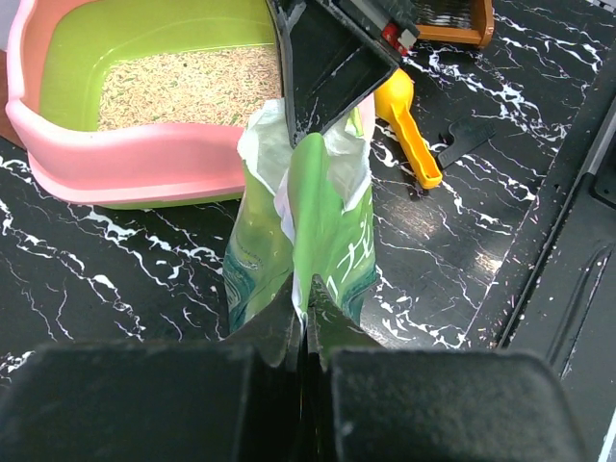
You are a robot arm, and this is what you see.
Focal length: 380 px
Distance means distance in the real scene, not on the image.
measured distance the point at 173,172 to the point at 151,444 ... 14 inches.
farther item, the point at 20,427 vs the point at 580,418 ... The point at 580,418.
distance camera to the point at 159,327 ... 16 inches.
